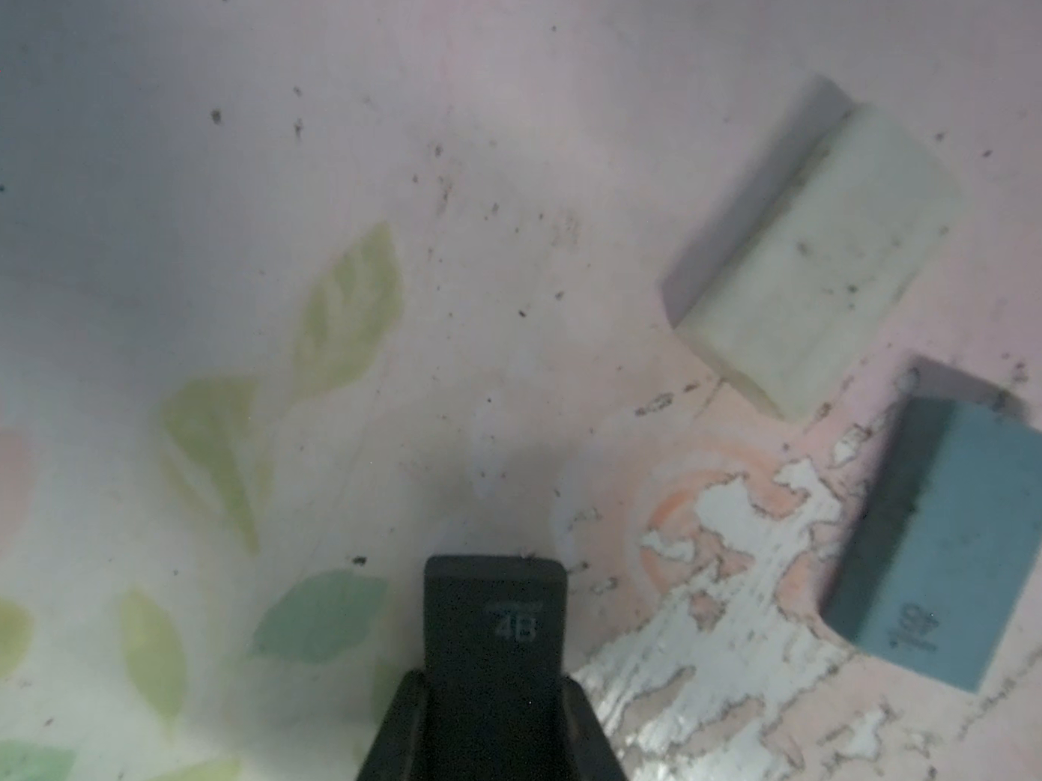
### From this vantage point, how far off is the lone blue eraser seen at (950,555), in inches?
I'd say 3.4 inches.

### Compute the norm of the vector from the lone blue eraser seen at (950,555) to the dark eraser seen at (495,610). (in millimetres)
About 78 millimetres, straight-line.

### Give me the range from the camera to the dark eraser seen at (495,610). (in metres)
0.086 metres or so.

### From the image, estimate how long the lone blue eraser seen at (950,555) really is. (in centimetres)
It's about 4.4 centimetres long.

